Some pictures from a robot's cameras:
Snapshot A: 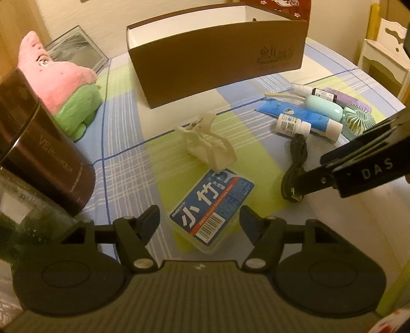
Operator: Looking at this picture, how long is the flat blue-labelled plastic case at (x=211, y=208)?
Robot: 3.2 in
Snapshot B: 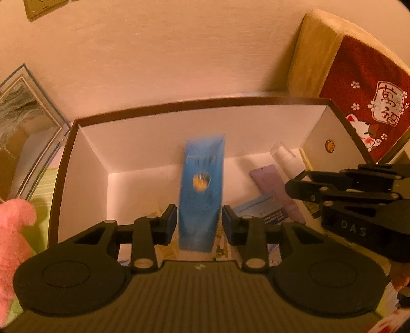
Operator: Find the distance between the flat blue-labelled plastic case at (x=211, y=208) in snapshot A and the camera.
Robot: 6.7 in
